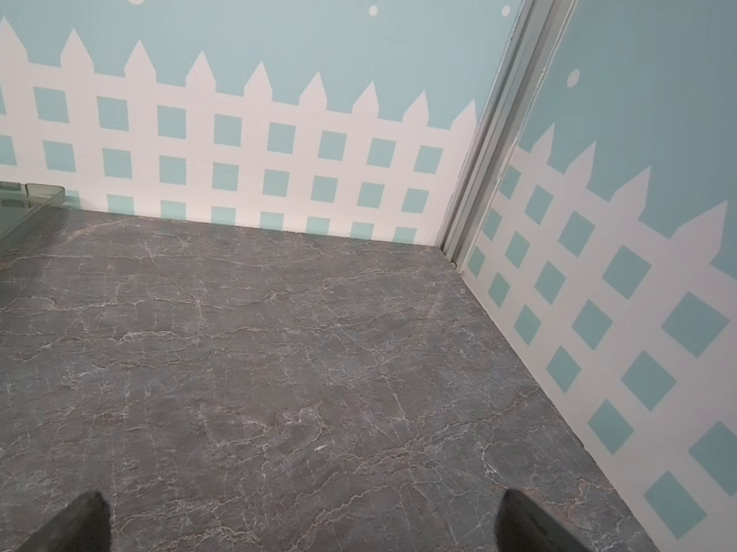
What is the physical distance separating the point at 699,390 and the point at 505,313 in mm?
197

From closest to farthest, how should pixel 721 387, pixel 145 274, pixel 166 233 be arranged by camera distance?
pixel 721 387 → pixel 145 274 → pixel 166 233

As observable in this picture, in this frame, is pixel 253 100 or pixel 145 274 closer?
pixel 145 274

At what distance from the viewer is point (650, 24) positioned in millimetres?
357

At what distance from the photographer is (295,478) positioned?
224 mm

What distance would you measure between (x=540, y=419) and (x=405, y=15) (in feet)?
1.242

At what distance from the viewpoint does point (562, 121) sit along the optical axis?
434mm

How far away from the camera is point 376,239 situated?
1.815 ft

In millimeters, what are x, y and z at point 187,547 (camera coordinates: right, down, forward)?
(-88, 123, 178)

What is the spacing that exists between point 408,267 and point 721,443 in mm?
273

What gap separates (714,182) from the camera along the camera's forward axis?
0.996 ft

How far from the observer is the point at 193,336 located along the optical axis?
11.37 inches

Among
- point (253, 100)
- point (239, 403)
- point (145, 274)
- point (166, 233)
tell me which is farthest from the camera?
point (253, 100)

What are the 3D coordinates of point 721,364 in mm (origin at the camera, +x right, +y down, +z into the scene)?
(216, 53, 290)

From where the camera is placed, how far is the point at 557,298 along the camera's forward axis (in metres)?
0.416

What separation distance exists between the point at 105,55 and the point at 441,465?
45.7 cm

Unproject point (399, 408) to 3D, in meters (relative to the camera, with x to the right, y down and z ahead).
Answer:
(0.020, 0.089, 0.292)

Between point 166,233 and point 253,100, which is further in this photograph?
point 253,100

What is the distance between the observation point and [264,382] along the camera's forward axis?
27.4cm

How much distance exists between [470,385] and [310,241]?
228 mm

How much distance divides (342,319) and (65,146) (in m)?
0.351

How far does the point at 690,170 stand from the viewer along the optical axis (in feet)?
1.043

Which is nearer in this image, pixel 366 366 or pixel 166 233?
pixel 366 366
